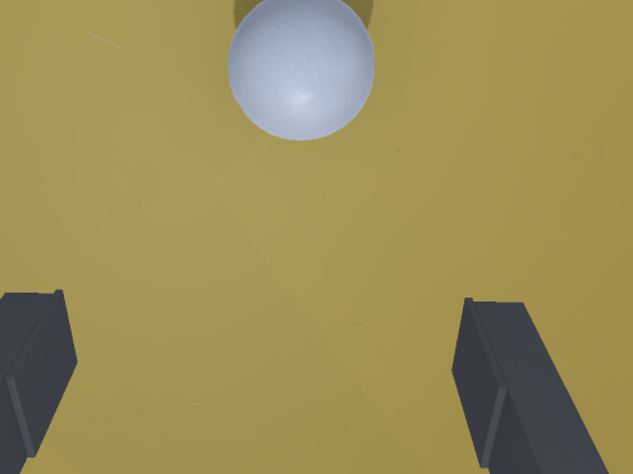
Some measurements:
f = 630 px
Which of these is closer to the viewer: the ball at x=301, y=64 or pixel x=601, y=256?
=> the ball at x=301, y=64
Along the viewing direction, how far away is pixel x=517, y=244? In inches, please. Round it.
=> about 10in
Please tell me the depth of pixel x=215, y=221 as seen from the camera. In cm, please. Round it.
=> about 22cm
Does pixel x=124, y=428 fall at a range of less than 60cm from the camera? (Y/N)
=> Y
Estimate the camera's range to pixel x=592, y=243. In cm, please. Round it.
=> about 25cm
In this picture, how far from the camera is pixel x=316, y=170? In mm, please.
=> about 213mm
